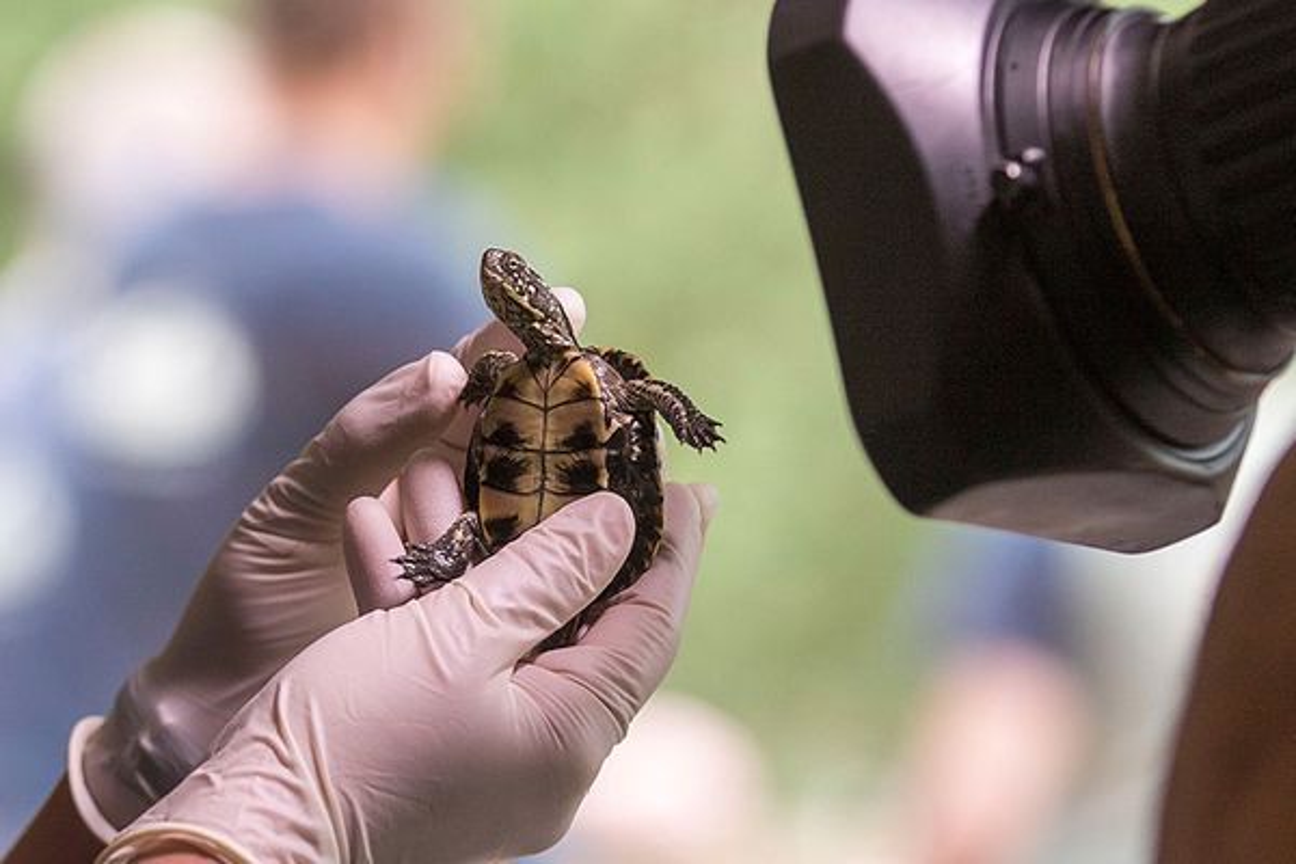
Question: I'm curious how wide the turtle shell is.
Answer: About 6.3 cm

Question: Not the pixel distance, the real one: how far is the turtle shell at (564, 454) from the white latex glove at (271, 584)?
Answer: About 11.4 cm

